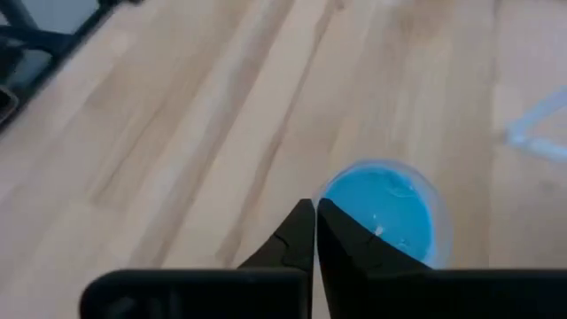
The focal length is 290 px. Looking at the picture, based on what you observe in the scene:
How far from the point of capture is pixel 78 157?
0.235m

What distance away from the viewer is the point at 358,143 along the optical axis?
253 mm

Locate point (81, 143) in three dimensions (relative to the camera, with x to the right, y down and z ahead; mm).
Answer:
(-171, -16, 241)

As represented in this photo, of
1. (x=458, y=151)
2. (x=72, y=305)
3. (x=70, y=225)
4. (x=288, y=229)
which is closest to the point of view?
(x=288, y=229)

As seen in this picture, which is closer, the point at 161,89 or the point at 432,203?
the point at 432,203

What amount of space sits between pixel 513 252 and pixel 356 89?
186mm

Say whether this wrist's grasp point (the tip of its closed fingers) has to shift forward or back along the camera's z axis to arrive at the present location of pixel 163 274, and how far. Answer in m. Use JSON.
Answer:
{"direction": "back", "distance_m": 0.074}

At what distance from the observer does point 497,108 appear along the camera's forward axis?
27.6cm

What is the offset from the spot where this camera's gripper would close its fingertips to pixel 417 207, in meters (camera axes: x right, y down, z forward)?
(0.043, 0.000, 0.005)

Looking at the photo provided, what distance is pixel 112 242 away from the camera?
0.208 metres

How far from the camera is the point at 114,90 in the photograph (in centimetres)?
26.5

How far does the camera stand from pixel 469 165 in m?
0.248

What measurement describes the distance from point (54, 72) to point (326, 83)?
0.855 feet

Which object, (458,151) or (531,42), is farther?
(531,42)

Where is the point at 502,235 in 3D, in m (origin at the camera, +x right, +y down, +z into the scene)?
(0.172, 0.058, 0.223)

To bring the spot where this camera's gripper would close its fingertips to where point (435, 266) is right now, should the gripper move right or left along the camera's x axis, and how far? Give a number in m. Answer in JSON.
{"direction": "right", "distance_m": 0.101}

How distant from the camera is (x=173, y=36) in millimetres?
297

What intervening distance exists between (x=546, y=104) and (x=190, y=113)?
0.344 metres

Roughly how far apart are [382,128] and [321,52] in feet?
0.338

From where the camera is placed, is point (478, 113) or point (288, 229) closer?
point (288, 229)

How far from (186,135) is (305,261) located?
8.35 inches

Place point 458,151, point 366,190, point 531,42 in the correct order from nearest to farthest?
point 366,190
point 458,151
point 531,42

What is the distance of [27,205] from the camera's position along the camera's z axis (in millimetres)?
217

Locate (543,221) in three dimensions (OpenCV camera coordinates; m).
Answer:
(0.210, 0.048, 0.230)

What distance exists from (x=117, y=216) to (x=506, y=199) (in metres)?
0.312

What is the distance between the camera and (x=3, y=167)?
22.9 cm

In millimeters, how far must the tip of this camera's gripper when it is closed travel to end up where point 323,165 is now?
136
